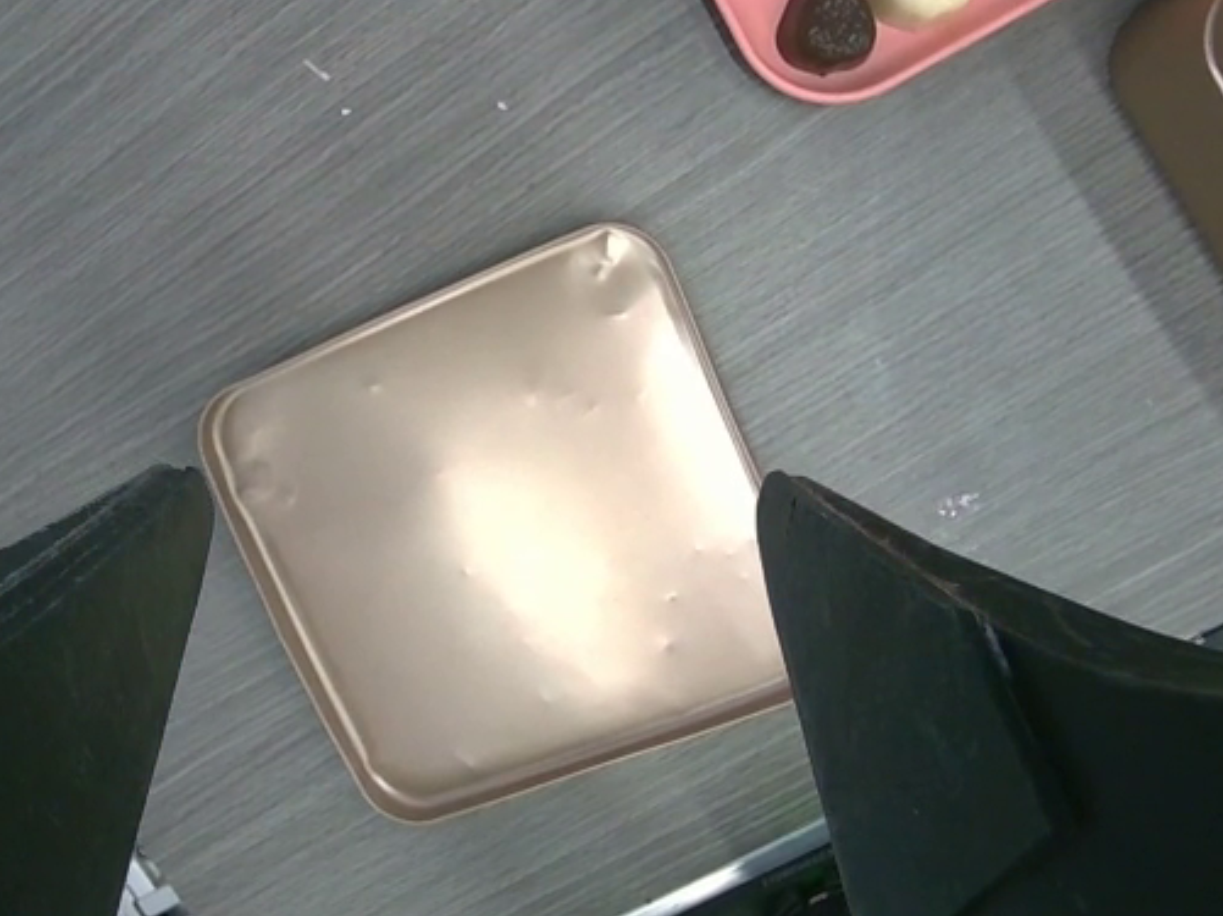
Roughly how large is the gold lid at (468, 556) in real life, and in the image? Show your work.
Real size ~ 18.9 cm
Endpoints: (280, 636), (743, 440)
Size in pixels = sqrt((743 - 280)**2 + (636 - 440)**2) = 503 px
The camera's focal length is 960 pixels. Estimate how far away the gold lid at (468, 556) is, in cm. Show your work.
Distance = focal length * real size / size in pixels = 960 * 18.9 / 503 = 36.1 cm
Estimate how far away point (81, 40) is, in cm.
34.6
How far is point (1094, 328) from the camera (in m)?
0.319
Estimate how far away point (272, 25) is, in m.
0.337
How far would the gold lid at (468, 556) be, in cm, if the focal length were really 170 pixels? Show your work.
Distance = focal length * real size / size in pixels = 170 * 18.9 / 503 = 6.4 cm
